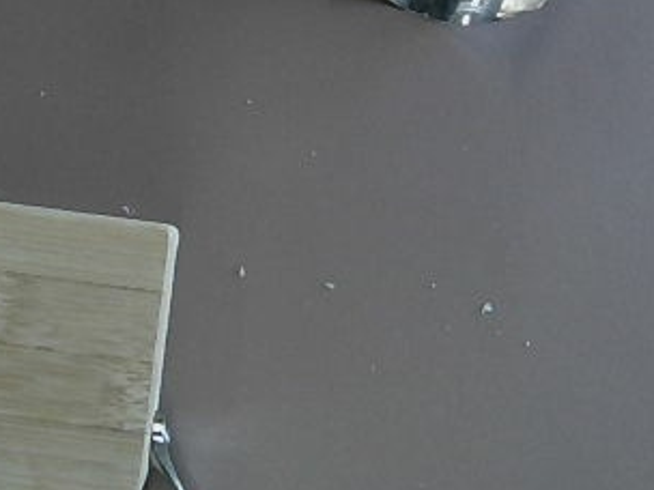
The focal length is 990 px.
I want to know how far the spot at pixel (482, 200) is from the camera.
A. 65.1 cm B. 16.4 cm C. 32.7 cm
C
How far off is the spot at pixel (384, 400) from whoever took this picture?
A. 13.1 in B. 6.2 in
A
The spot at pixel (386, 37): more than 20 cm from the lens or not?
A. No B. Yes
B
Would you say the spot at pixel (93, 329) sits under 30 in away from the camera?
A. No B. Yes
B
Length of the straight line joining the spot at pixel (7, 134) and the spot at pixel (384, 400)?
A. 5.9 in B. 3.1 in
A
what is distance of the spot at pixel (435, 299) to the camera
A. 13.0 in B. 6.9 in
A
